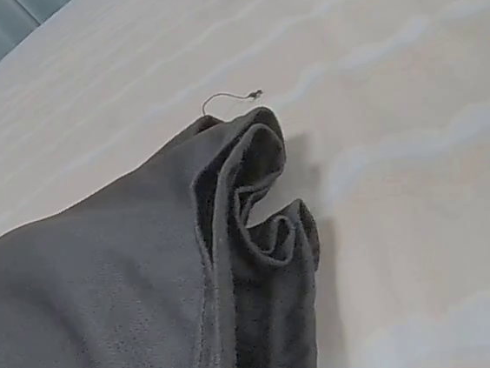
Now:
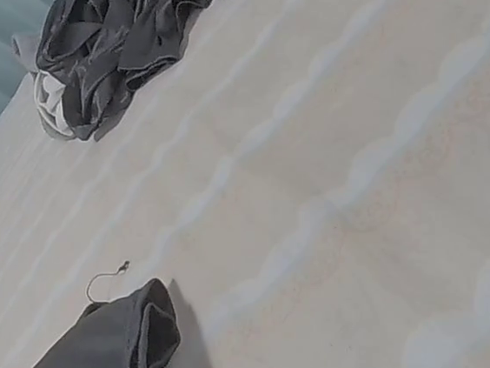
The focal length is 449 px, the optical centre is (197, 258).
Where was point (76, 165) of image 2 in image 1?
[204, 7]
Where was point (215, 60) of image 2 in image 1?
out of view
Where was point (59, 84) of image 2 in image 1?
out of view
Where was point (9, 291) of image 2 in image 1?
[85, 110]
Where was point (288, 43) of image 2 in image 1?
out of view
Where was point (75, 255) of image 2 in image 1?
[185, 81]
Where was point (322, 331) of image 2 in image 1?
out of view
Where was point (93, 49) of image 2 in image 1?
out of view
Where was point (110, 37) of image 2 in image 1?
out of view
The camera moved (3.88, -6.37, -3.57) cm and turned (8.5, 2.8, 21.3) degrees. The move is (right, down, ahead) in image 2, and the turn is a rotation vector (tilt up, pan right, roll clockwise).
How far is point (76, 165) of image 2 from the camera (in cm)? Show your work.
Same point in image 1: (204, 7)
Lens distortion: too large to triangulate
Estimated depth ≈ 45.6 cm
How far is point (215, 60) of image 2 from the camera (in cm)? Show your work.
Same point in image 1: out of view, so can't triangulate
Estimated depth ≈ 31.9 cm
